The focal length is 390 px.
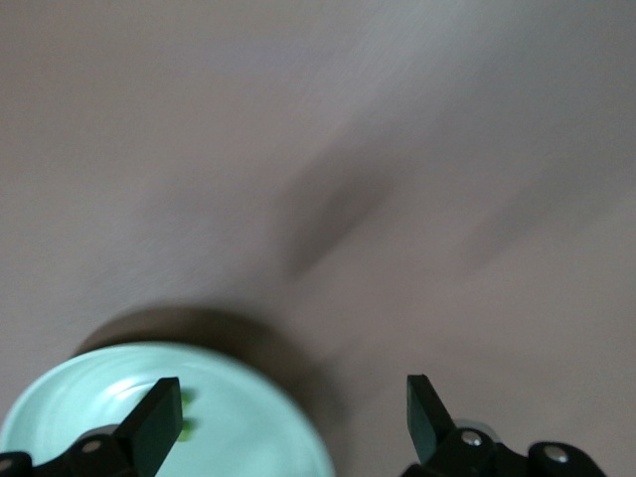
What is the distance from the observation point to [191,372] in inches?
9.02

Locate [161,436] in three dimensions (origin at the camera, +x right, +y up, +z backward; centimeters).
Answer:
(-5.3, -6.6, -12.8)

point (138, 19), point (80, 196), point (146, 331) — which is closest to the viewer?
point (138, 19)

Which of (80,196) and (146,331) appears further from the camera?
(146,331)

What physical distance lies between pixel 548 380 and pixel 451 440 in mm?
168

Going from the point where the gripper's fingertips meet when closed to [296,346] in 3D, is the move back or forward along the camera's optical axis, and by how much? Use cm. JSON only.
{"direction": "forward", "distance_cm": 6.6}

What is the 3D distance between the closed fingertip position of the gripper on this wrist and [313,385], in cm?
7.9

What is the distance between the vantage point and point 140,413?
0.391 feet

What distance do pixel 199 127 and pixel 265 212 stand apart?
55 mm

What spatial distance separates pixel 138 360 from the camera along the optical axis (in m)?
0.222

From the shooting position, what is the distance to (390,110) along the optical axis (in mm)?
193

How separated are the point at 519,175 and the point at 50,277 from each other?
26.9cm

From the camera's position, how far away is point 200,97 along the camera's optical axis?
19.4 cm

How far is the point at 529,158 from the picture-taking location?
0.197 meters

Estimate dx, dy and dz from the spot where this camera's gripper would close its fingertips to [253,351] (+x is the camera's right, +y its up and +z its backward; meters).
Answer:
(-0.029, -0.007, -0.068)

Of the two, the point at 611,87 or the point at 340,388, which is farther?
the point at 340,388

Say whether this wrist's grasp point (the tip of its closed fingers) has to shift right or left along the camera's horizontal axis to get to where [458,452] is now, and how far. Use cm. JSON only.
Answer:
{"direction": "right", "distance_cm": 4.6}

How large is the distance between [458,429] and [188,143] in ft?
0.578

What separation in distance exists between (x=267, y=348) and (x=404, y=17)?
19.2 centimetres

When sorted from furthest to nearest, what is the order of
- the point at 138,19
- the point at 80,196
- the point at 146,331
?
the point at 146,331
the point at 80,196
the point at 138,19

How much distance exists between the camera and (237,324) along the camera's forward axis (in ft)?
0.746

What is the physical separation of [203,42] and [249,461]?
0.248 m

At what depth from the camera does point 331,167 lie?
0.661ft

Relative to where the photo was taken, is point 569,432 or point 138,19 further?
point 569,432

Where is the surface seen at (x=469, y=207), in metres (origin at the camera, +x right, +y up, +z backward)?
(0.080, 0.018, -0.205)

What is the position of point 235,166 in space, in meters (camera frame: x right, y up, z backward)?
(-0.045, 0.039, -0.203)

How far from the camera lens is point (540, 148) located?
0.642 ft
